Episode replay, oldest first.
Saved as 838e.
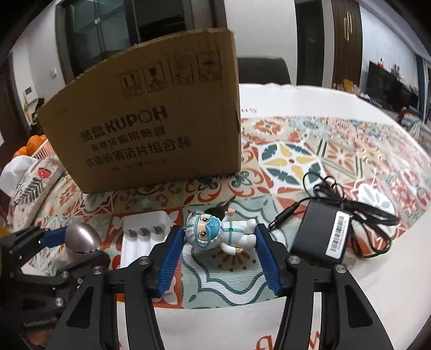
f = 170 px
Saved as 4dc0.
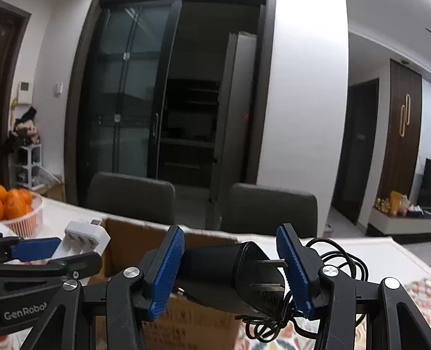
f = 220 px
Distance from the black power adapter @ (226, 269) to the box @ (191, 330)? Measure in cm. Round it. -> 18 cm.
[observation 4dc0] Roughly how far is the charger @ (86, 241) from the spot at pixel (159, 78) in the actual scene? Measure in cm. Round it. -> 152 cm.
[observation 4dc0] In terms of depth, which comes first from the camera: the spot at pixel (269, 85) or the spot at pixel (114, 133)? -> The spot at pixel (269, 85).
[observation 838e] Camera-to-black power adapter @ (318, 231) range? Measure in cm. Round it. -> 10 cm.
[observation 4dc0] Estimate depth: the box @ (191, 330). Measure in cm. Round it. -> 20 cm.
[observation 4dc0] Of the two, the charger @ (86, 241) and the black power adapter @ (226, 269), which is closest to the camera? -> The black power adapter.
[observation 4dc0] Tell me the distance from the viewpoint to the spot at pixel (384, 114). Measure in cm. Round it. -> 207 cm.
